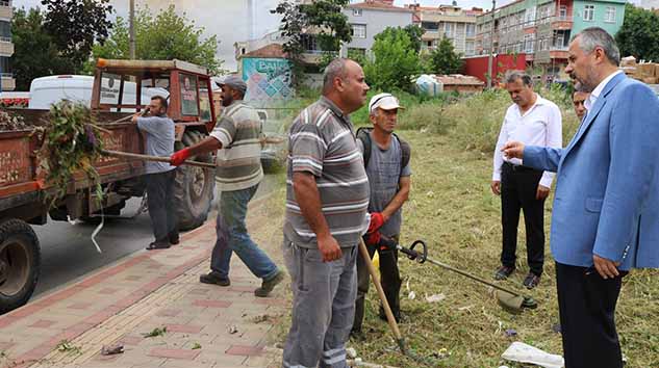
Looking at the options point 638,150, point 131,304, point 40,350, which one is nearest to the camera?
point 638,150

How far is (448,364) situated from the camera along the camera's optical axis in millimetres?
3326

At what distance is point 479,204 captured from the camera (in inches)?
299

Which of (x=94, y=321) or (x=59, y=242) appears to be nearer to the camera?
(x=94, y=321)

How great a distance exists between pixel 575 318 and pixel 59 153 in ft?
11.9

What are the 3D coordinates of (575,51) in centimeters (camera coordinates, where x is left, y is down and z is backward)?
(-110, -59, -256)

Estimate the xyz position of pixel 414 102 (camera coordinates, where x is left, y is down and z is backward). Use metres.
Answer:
(-2.89, -2.77, -19.39)

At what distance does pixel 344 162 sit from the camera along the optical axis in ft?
8.84

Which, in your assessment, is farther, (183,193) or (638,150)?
(183,193)

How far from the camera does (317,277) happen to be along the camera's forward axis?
2.69 m

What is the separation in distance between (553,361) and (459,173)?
6.81m

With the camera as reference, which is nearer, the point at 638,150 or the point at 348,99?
the point at 638,150

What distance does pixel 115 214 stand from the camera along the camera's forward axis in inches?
301

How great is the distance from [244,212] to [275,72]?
1.14 m

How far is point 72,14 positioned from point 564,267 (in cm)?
426

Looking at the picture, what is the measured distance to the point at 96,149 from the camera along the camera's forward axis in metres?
4.39

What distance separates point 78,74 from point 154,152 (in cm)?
284

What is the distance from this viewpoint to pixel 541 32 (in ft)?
168

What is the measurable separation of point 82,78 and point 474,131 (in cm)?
808

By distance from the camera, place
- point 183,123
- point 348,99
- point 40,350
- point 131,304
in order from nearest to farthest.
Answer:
point 348,99
point 40,350
point 131,304
point 183,123

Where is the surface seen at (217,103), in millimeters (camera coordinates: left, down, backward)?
(1368, -981, -6965)

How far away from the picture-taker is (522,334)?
3.84 meters

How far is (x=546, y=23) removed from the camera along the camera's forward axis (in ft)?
167
